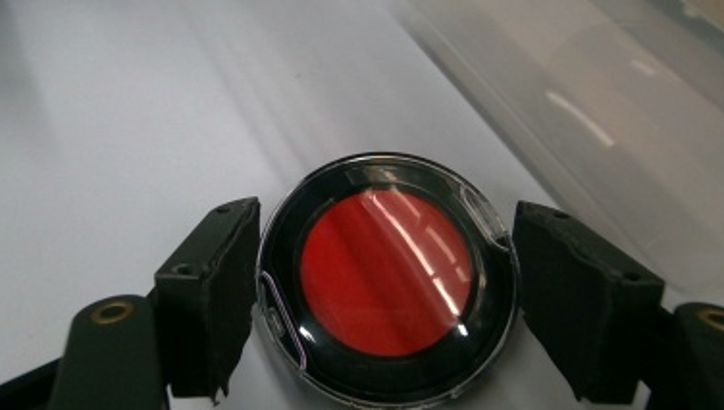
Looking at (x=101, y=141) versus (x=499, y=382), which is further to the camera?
(x=101, y=141)

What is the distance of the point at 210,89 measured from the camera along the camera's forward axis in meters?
0.136

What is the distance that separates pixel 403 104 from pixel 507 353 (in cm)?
7.9

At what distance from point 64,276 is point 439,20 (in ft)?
0.475

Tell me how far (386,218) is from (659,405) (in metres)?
0.054

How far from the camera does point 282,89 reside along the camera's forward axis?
13.7 cm

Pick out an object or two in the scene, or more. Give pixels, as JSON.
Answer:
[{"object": "black-rimmed clear case", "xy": [386, 274]}]

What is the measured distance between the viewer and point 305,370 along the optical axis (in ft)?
0.267

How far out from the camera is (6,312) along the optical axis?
0.105 meters

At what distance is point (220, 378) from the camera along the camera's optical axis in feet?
0.222

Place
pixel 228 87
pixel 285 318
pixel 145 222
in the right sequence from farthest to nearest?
pixel 228 87, pixel 145 222, pixel 285 318

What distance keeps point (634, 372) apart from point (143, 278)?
0.110m

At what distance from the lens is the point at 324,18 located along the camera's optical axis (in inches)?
5.92

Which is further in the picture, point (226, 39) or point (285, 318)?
point (226, 39)

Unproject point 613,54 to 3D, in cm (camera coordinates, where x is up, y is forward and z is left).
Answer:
(5.2, 14.6, -8.6)

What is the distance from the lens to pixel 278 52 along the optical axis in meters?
0.143

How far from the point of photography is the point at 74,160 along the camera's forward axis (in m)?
0.124

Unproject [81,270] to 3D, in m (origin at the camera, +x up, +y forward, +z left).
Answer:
(-0.018, 0.110, 0.076)
